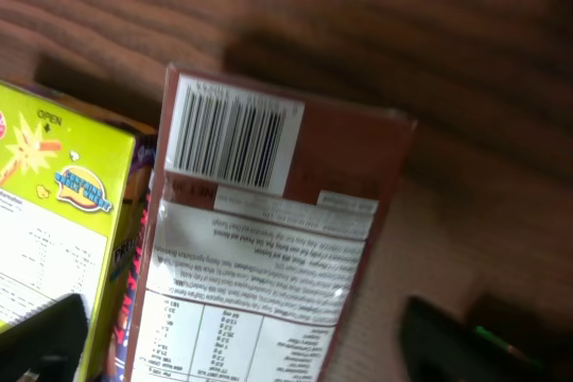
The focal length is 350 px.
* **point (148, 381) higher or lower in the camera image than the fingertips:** lower
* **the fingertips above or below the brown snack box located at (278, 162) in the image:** below
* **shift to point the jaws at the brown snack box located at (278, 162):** 1.2 cm to the right / 3.5 cm up
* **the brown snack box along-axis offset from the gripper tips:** 2.4 cm
